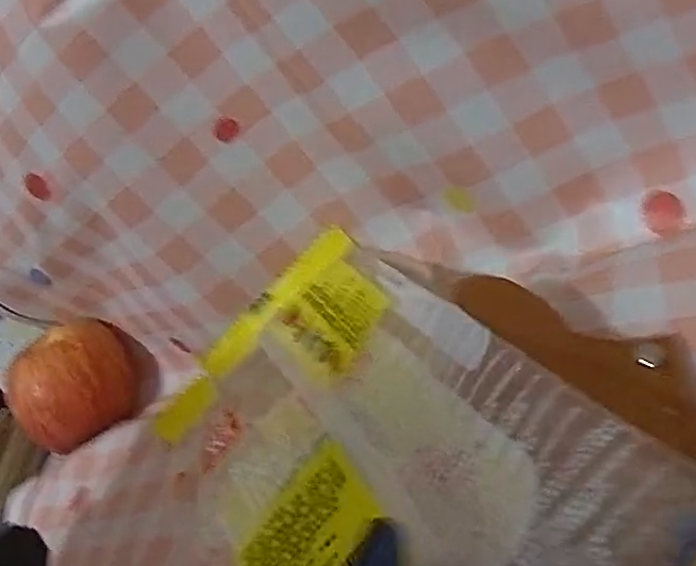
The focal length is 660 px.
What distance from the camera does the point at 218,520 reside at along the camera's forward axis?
20.4 centimetres

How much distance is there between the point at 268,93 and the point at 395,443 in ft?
0.437

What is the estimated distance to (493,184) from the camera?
0.226 metres

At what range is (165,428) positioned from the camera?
0.264 m

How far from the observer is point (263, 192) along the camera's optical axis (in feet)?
0.838

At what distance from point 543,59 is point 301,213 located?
4.42 inches

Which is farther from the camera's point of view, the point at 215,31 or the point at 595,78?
the point at 215,31

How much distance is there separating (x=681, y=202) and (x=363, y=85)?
0.376 feet

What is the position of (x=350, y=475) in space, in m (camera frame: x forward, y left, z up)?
(0.164, 0.000, -0.049)

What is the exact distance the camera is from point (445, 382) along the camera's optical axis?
0.160 m

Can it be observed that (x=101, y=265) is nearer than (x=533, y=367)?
No

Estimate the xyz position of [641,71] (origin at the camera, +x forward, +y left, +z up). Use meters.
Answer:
(0.180, -0.085, 0.068)

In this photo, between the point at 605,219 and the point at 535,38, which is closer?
the point at 535,38

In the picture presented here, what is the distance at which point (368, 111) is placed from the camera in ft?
0.725

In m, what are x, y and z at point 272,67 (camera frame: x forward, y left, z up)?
(0.219, 0.029, 0.074)

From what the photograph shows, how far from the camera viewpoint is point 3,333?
617mm

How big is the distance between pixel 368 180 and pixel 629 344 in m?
0.121

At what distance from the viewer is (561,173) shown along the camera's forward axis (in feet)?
0.705

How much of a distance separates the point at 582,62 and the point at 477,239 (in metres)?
0.082

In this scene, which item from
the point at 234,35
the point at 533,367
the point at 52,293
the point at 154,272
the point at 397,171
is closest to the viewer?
the point at 533,367

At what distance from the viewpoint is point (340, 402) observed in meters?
0.188

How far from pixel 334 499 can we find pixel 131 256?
168mm

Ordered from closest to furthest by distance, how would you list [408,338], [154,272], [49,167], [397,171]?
1. [408,338]
2. [397,171]
3. [49,167]
4. [154,272]
